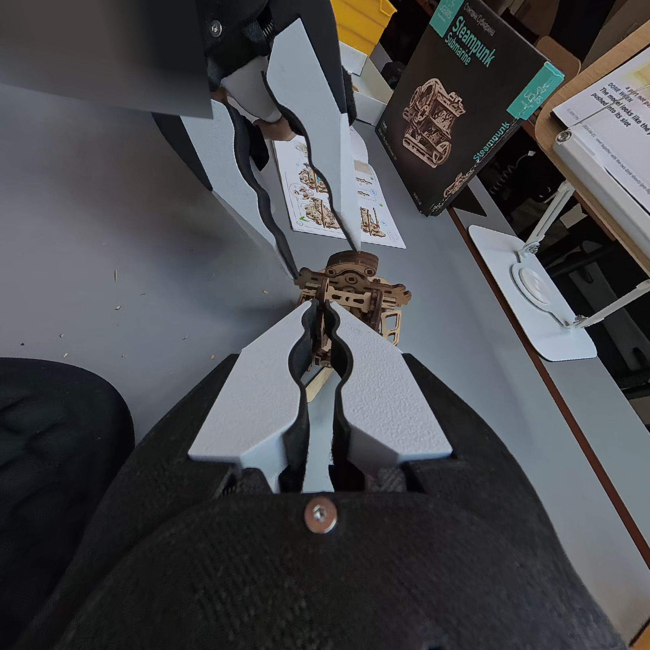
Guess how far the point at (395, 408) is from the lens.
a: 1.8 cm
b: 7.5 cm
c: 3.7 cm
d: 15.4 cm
b
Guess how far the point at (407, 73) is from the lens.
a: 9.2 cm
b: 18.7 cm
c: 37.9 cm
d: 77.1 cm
c
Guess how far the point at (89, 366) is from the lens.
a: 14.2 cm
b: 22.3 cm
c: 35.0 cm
a
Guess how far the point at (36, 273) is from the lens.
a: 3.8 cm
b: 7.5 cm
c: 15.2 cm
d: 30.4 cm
c
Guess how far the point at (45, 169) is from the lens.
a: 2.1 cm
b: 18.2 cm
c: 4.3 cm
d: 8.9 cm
b
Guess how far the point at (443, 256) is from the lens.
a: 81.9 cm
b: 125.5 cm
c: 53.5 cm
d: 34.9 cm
d
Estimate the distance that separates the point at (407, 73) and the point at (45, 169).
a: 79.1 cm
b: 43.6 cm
b
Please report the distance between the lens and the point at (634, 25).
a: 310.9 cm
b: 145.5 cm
a
